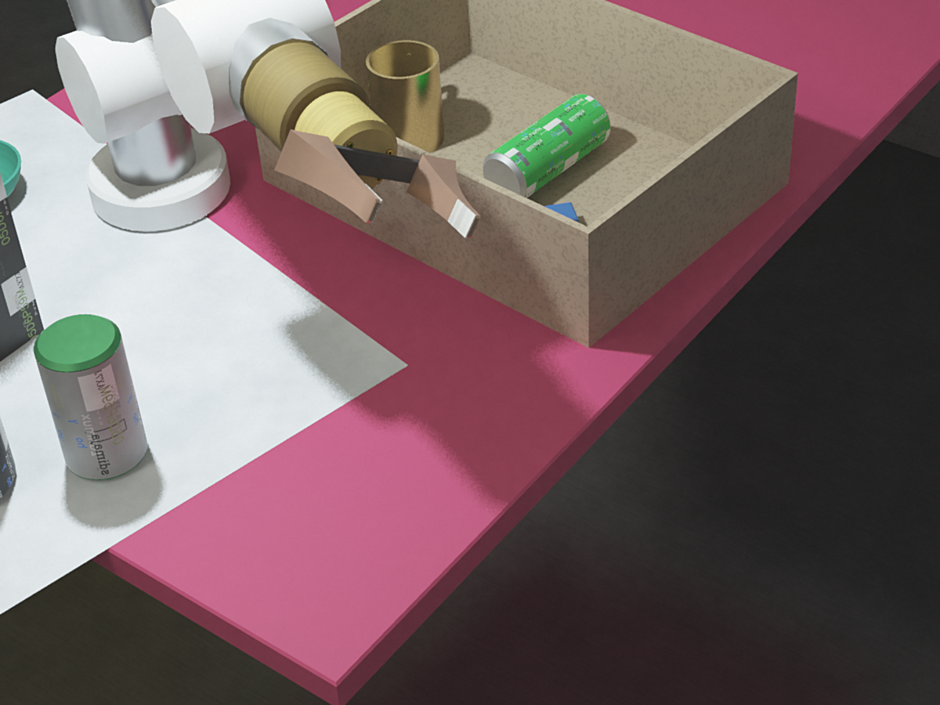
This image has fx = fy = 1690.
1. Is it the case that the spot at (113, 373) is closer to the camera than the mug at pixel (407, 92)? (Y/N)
Y
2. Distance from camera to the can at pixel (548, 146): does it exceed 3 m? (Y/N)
N
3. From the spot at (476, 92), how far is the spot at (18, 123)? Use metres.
0.5
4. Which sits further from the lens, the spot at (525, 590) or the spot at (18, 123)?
spot at (525, 590)
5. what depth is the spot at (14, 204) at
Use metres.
1.6
